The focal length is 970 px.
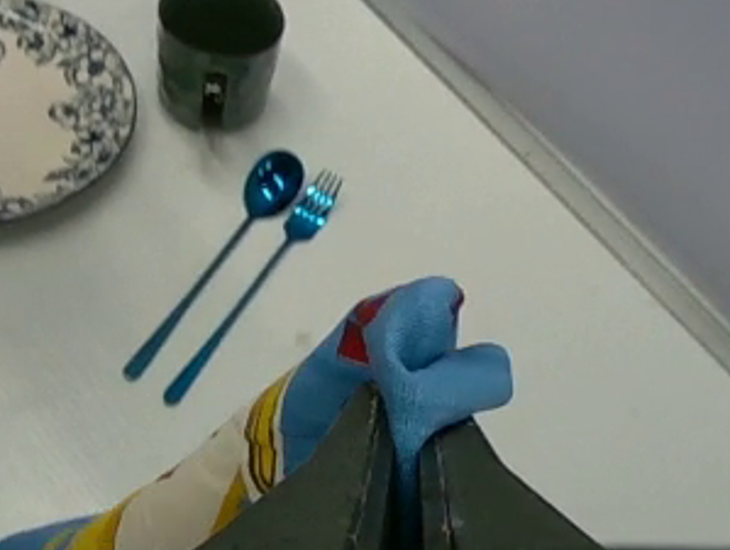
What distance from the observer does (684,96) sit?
0.690m

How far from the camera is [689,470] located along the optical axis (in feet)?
2.190

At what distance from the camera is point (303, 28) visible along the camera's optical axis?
82.8 centimetres

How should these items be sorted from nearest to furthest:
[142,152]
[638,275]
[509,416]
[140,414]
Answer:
1. [140,414]
2. [509,416]
3. [142,152]
4. [638,275]

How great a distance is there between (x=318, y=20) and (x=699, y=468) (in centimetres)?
48.1

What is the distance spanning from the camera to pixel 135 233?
0.676 m

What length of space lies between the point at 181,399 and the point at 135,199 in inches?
6.30

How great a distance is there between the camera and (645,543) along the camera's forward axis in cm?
62.8

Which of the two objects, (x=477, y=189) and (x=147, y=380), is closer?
(x=147, y=380)

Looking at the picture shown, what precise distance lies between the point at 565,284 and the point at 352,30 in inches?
11.60

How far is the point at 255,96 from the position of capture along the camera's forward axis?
2.348ft

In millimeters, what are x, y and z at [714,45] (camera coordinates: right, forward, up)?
(241, 650, 158)

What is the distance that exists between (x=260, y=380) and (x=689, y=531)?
1.004 feet

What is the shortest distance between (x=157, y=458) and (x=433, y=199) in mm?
296

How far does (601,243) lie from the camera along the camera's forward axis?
2.525 feet

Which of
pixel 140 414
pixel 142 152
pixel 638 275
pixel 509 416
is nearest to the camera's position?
pixel 140 414

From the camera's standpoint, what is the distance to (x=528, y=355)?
69.0 cm

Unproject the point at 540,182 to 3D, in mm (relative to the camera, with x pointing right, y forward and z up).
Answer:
(146, 790, 77)

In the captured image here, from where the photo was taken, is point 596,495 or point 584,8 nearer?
point 596,495

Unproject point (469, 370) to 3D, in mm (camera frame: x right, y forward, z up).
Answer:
(16, 142, -14)

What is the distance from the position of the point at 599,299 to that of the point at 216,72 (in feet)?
1.088

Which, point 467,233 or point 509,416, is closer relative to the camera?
point 509,416

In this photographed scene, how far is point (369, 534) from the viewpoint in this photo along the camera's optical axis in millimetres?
88
